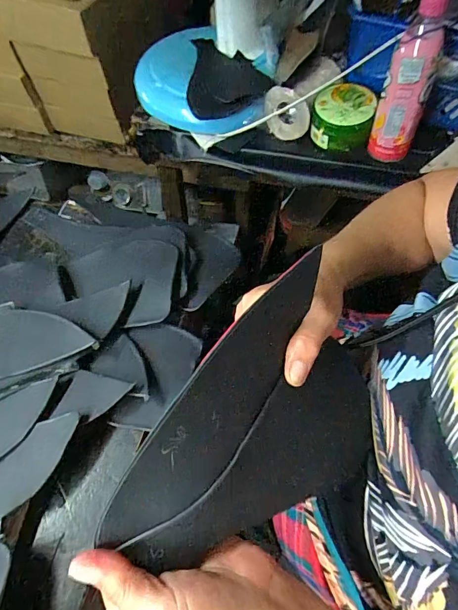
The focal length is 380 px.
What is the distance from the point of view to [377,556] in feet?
0.90

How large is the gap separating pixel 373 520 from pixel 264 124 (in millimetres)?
583

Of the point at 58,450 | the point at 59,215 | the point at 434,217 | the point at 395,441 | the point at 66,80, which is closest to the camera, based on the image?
the point at 395,441

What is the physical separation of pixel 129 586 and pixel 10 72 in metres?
1.06

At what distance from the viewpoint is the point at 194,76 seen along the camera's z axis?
2.229ft

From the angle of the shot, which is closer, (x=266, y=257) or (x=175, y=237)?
(x=175, y=237)

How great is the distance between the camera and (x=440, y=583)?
0.21m

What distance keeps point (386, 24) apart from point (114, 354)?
0.58 meters

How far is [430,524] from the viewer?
233 millimetres

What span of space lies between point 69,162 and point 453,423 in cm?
113.1

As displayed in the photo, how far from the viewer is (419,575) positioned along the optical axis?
0.22 m

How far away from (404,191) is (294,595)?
0.37 metres

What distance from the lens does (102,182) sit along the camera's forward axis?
45.77 inches

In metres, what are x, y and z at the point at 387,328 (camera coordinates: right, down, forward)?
(0.131, 0.019, 0.315)

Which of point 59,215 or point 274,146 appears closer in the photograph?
point 59,215

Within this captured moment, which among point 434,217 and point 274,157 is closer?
point 434,217

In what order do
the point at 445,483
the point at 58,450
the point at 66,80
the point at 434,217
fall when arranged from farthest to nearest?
the point at 66,80 → the point at 434,217 → the point at 58,450 → the point at 445,483

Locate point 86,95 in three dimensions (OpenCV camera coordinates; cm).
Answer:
(-32.2, -47.4, 86.1)

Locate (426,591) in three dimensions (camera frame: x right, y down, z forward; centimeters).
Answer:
(11.3, 16.4, 21.9)

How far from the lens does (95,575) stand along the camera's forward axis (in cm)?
19.7

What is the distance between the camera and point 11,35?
79.6 centimetres

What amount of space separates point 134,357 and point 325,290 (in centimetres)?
17.9

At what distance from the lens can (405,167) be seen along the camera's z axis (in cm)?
60.7
